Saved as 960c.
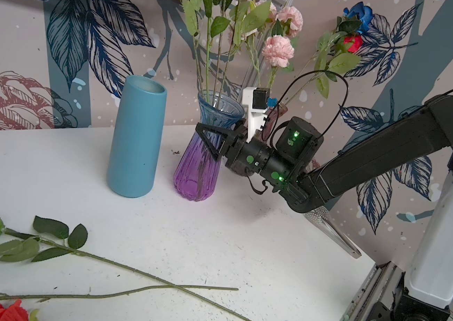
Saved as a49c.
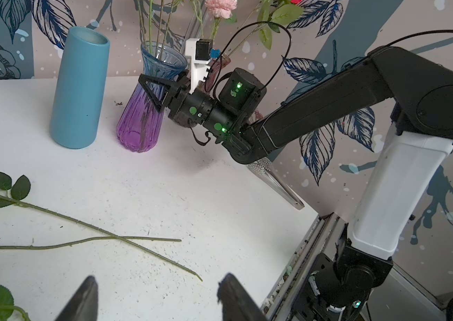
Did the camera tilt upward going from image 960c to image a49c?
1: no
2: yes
1

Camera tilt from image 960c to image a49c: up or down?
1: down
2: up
1

